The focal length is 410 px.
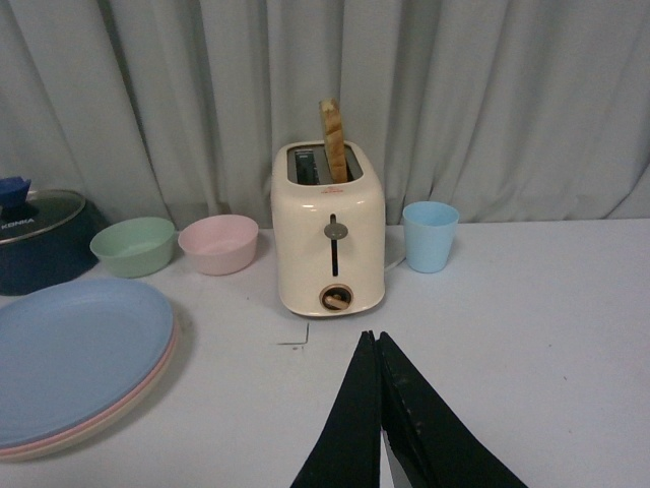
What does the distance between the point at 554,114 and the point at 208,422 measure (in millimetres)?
598

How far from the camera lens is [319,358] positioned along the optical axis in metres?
0.44

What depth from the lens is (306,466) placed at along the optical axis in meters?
0.06

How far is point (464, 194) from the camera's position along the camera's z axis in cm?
64.8

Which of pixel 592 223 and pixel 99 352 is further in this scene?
pixel 592 223

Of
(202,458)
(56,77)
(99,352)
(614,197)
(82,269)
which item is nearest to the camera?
(202,458)

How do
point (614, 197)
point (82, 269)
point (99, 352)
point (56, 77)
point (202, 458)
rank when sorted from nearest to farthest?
point (202, 458), point (99, 352), point (56, 77), point (82, 269), point (614, 197)

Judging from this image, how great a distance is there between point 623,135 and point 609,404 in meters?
0.42

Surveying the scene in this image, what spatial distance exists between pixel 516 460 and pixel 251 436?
232 mm

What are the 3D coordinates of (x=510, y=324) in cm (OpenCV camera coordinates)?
(22.2, 9.1, 48.2)

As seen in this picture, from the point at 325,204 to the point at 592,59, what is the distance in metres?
0.42

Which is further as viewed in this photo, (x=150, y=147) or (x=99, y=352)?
(x=150, y=147)

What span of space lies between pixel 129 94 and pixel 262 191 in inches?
9.14

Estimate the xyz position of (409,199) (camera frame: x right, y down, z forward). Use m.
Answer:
(0.135, -0.079, 0.650)

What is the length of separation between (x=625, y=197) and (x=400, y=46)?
45.4 centimetres

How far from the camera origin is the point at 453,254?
2.015 feet

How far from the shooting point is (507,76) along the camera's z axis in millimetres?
547

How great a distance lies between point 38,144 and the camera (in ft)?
1.96

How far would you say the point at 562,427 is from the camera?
368mm

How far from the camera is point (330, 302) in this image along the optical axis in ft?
1.49

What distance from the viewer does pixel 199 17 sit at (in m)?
0.51

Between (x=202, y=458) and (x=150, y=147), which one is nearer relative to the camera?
(x=202, y=458)

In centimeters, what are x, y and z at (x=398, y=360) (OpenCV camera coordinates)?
(1.6, 2.4, 8.6)
